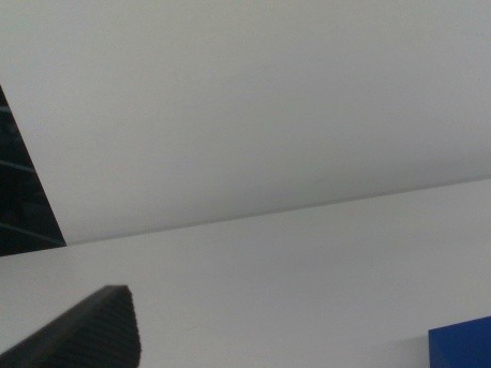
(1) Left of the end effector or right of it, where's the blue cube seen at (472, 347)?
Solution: right
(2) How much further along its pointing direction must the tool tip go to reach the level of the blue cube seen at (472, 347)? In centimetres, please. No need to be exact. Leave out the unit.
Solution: 13
